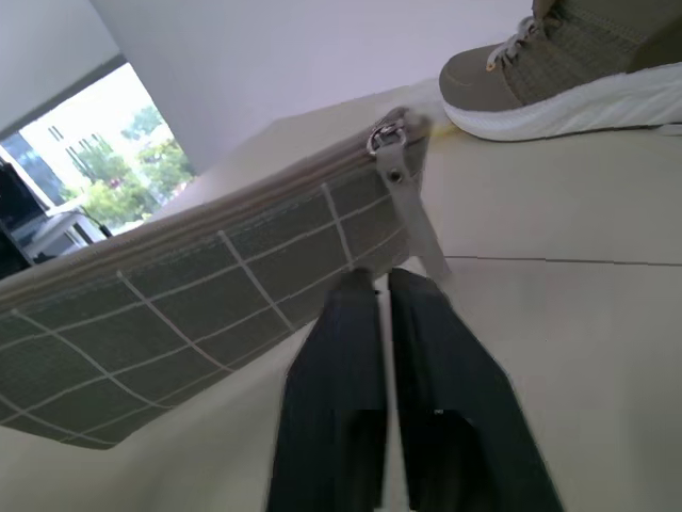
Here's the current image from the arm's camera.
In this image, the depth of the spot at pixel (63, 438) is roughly 19.5 centimeters.
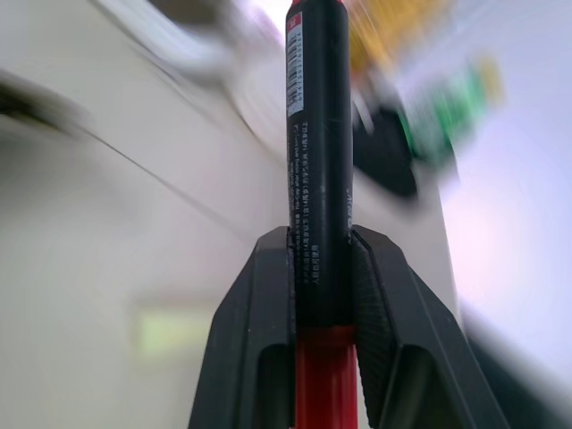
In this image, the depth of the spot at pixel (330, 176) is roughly 8.6 centimeters.
